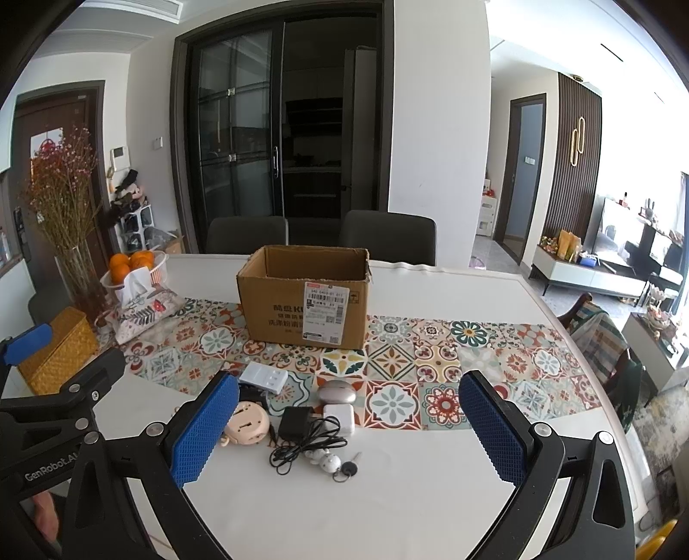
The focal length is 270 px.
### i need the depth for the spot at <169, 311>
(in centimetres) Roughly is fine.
57

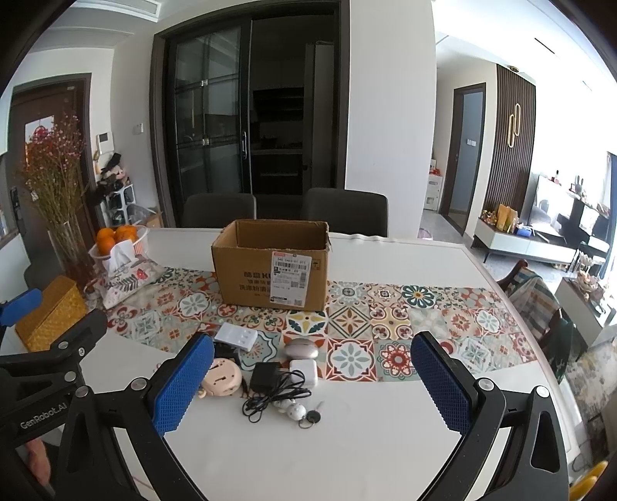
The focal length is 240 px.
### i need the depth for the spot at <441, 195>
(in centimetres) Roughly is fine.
337

